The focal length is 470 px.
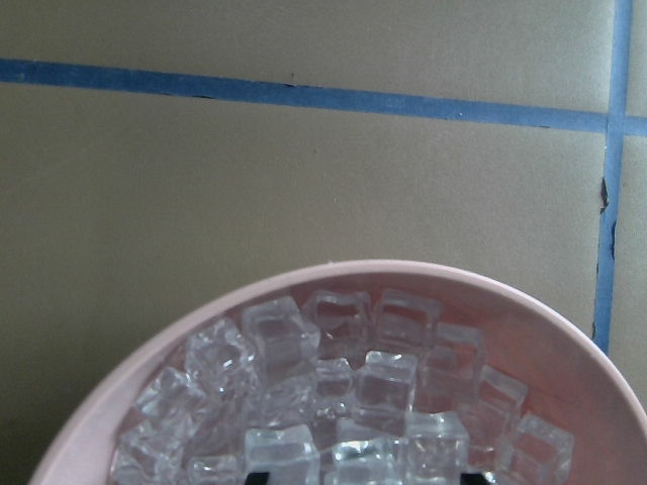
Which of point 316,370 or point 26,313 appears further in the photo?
point 26,313

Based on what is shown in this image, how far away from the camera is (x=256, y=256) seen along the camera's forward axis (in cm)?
22.4

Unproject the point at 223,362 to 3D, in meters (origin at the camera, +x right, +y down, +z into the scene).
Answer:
(-0.036, 0.044, 0.169)

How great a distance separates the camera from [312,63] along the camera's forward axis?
0.223 m

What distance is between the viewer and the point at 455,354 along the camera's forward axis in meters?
0.185

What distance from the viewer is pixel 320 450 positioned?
0.173 m

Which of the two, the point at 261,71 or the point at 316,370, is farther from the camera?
the point at 261,71

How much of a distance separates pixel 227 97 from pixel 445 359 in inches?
5.93

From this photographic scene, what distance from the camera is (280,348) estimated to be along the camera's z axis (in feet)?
0.568

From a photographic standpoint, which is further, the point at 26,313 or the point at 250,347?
the point at 26,313

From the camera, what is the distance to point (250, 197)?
22.2 cm

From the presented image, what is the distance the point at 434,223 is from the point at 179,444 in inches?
5.98

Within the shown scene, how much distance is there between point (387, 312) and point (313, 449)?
0.057 m

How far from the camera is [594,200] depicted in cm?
25.0

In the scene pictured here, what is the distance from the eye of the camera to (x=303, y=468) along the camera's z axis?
0.549 ft

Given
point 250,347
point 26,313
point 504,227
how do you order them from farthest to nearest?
point 504,227 > point 26,313 > point 250,347

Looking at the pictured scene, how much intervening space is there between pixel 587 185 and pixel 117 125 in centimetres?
23.8

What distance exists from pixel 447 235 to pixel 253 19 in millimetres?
141

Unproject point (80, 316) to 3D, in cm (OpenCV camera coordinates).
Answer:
(-11.1, 3.5, 21.3)

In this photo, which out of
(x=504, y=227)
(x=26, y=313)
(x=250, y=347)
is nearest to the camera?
(x=250, y=347)

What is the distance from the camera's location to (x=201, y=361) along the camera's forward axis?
0.545 ft

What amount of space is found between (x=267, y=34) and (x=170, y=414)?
170mm

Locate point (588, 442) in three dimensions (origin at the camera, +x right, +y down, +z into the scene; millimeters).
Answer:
(97, 74, 171)
